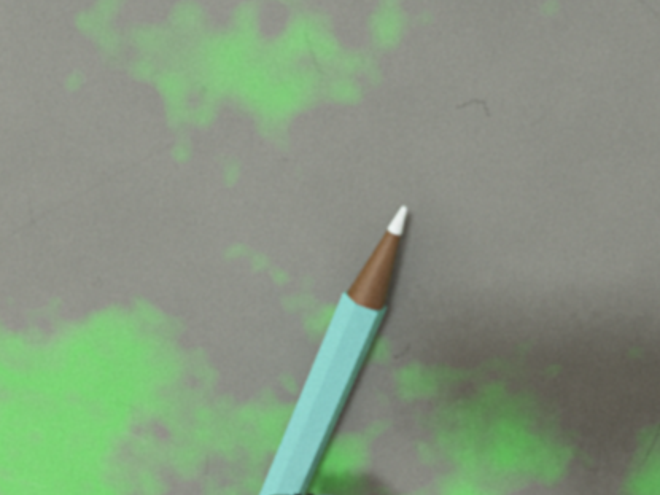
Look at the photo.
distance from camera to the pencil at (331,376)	127 mm
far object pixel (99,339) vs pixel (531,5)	Pixel (99,339)
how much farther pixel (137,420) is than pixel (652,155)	20 mm
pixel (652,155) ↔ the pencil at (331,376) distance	73 mm
